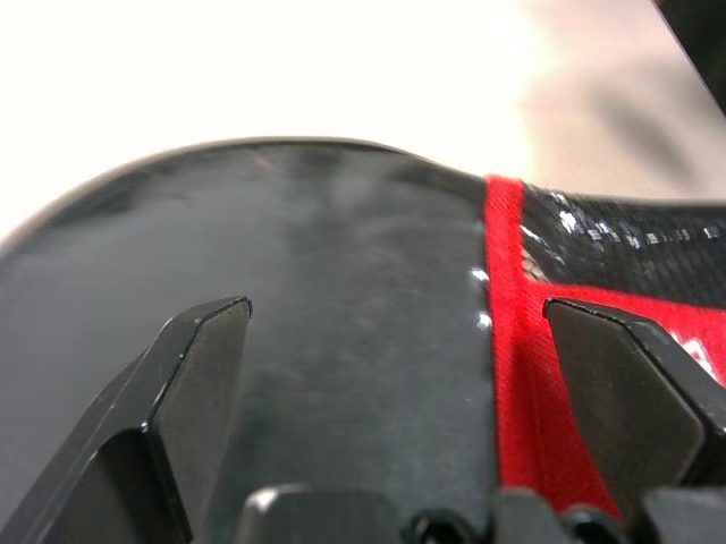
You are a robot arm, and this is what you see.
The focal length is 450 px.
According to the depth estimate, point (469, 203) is 15.5 centimetres from the camera.
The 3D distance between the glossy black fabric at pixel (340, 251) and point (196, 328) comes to 7.5 centimetres.
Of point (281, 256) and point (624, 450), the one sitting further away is point (281, 256).
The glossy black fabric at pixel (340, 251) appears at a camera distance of 14.7 centimetres.
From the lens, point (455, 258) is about 14.3 centimetres away.
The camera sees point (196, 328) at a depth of 7.7 centimetres.
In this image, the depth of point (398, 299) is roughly 13.6 centimetres.
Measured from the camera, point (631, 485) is 7.2 centimetres away.
